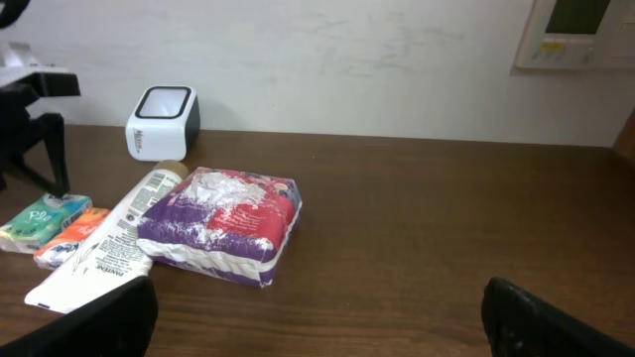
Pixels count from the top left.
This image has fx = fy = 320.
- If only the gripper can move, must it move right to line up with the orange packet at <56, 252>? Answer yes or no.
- no
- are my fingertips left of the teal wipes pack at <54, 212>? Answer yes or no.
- no
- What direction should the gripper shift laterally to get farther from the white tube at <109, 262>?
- right
